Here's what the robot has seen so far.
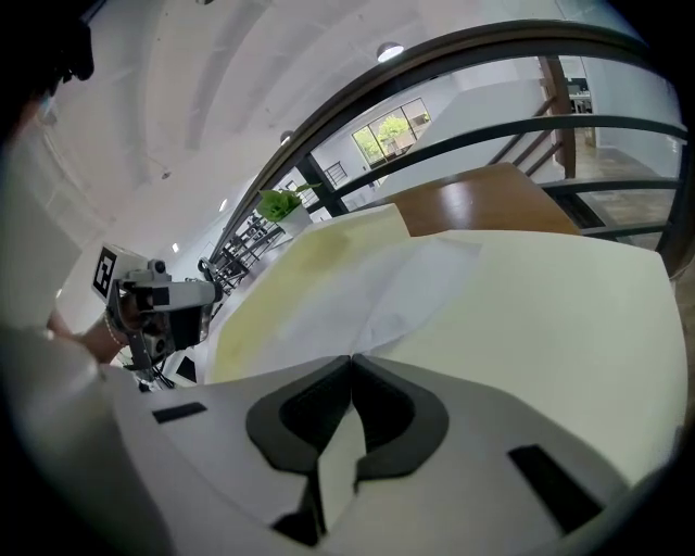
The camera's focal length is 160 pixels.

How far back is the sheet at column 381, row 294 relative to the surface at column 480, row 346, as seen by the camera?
8.3 cm

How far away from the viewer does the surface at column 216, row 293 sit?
15.5 cm

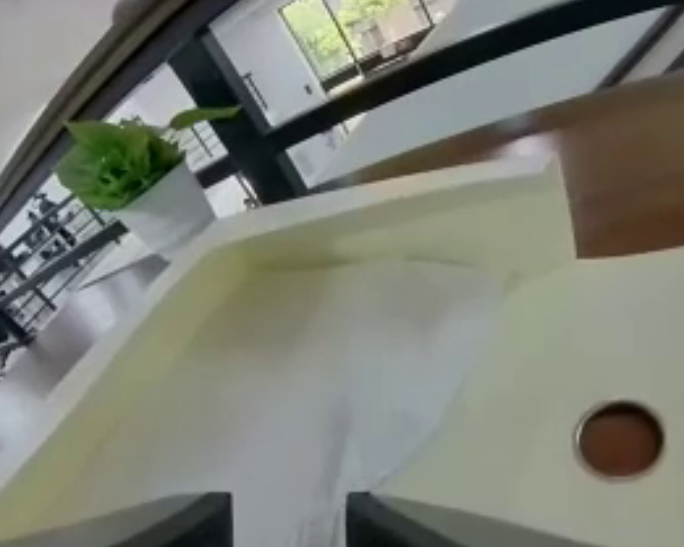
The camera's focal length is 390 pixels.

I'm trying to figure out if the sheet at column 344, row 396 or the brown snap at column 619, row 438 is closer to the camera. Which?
The brown snap

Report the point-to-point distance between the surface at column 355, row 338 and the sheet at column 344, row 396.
3.4 cm

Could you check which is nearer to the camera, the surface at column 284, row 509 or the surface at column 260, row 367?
The surface at column 284, row 509

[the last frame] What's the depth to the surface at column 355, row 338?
20.0 cm

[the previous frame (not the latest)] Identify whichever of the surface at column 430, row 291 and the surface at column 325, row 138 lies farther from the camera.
The surface at column 325, row 138

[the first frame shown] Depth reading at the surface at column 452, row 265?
14.8 cm

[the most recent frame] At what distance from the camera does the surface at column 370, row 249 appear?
21.5 cm

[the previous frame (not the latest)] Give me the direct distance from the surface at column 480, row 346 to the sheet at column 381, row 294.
10.5 cm

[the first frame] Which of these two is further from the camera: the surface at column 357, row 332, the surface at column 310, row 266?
The surface at column 310, row 266

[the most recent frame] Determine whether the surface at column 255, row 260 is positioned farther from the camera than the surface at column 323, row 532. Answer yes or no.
Yes

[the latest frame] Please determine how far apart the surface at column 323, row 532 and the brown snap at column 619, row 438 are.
10.5 cm

